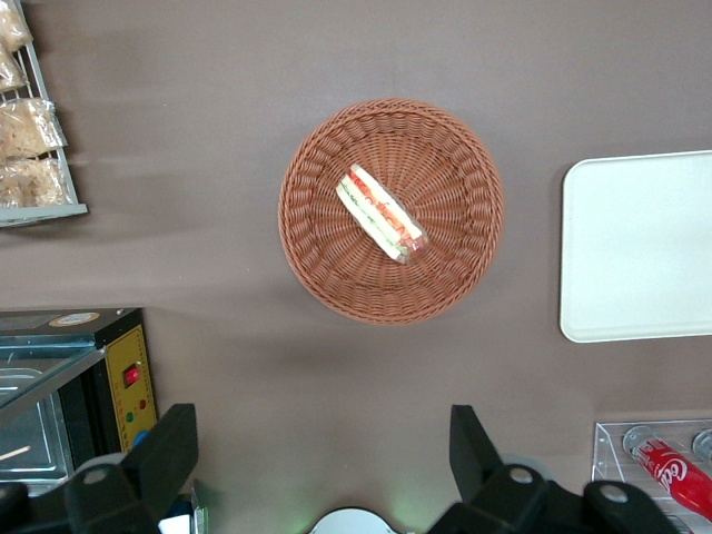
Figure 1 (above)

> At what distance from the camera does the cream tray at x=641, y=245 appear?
approx. 61.3 cm
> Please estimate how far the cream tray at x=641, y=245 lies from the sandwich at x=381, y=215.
approx. 39.1 cm
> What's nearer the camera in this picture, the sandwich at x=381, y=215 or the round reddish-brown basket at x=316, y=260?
the sandwich
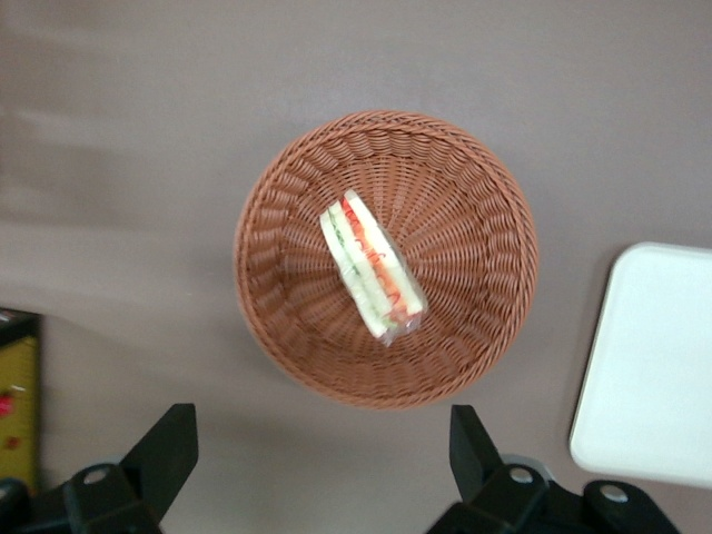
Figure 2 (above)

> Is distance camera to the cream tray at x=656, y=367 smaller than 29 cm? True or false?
false
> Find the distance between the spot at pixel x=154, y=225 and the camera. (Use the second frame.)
approx. 47.5 cm
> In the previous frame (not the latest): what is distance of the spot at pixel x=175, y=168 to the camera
approx. 61.2 cm
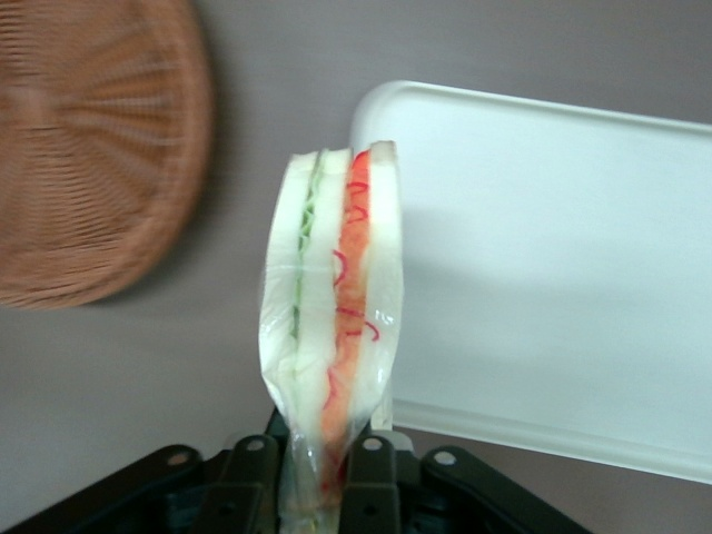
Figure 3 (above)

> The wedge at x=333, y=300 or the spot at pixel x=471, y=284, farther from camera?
the spot at pixel x=471, y=284
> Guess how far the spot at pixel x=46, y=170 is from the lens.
approx. 33.5 cm
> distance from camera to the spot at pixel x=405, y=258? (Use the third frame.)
approx. 33.7 cm
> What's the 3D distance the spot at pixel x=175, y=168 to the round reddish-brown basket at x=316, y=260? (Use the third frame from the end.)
approx. 24.1 cm
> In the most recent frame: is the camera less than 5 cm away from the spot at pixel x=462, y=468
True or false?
false
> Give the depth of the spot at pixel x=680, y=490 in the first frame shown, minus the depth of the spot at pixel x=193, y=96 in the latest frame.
28.9 cm
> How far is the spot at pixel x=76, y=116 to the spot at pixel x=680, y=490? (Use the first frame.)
approx. 95.7 cm
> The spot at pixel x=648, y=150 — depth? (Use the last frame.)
approx. 30.2 cm
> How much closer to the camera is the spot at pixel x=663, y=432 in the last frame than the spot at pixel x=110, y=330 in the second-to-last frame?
15.4 cm
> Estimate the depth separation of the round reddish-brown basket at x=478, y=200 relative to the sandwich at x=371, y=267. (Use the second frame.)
approx. 6.5 cm
